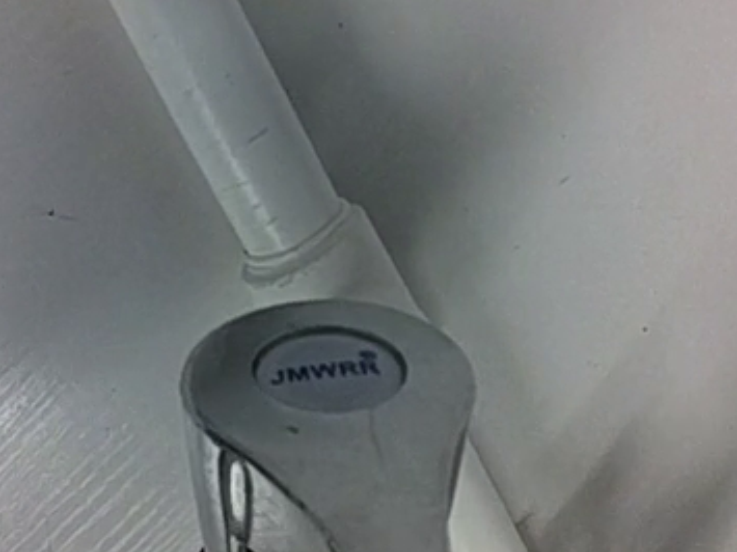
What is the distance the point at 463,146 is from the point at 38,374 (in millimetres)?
135

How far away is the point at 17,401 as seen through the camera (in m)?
0.164

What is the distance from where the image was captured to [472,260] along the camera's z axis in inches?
8.47

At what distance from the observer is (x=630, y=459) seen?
0.274 m

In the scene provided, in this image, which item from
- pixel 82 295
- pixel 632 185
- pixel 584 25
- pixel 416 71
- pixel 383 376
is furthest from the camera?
pixel 632 185

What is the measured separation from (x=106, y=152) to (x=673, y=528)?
29.5cm

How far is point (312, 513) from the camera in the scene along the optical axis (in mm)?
71

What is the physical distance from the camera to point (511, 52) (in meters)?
0.205

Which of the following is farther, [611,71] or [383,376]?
[611,71]

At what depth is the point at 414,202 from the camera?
202mm

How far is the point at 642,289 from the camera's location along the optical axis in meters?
0.254

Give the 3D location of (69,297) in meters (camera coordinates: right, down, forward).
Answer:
(-0.074, 0.006, 0.164)

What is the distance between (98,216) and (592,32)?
0.165m

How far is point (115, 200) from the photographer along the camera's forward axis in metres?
0.164

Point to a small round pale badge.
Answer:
(326,366)

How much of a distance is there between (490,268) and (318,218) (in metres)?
0.075

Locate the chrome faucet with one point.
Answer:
(378, 546)

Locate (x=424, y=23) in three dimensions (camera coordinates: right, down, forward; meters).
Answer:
(0.016, -0.071, 0.191)

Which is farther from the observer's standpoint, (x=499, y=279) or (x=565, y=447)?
(x=565, y=447)
